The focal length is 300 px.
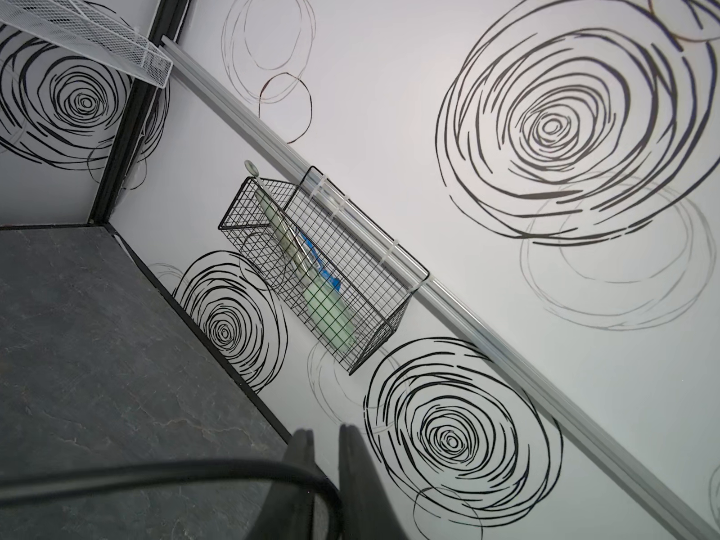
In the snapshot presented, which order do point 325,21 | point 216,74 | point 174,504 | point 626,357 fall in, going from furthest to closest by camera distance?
point 216,74, point 325,21, point 626,357, point 174,504

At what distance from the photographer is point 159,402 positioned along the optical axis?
0.48 meters

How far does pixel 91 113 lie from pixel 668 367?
1051 mm

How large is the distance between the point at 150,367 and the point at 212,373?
0.12 m

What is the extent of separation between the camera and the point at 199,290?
674mm

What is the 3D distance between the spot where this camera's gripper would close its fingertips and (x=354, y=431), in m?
0.01

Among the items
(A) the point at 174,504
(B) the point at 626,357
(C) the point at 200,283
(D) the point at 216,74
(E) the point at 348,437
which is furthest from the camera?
(C) the point at 200,283

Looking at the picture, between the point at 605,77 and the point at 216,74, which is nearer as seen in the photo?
the point at 605,77

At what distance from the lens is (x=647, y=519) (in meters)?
0.49

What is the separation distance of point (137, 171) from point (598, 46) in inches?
35.01

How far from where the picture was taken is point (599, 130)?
1.405 feet

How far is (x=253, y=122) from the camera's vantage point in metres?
0.52

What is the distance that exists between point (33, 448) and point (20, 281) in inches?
11.20

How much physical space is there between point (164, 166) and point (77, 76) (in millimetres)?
204

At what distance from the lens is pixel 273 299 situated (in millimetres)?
632

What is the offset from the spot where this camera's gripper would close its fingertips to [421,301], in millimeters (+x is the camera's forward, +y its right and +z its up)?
(443, 114, -1)

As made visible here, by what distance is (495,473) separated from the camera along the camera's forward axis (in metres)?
0.54

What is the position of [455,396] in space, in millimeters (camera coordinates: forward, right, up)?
(545, 159, -205)

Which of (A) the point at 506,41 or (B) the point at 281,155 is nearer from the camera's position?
(A) the point at 506,41

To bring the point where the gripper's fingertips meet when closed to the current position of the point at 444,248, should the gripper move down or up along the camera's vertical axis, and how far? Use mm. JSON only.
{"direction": "up", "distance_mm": 82}

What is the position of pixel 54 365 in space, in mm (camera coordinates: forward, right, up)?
(409, -469, -137)

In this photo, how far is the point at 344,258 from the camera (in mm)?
527

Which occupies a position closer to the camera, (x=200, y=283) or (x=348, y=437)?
(x=348, y=437)

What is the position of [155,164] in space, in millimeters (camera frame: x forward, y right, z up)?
(671, -493, 238)

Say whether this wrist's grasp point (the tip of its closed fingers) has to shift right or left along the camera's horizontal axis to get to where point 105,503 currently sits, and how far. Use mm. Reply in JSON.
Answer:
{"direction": "left", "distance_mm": 315}

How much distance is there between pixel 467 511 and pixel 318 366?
354mm

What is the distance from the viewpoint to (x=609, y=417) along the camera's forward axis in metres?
0.48
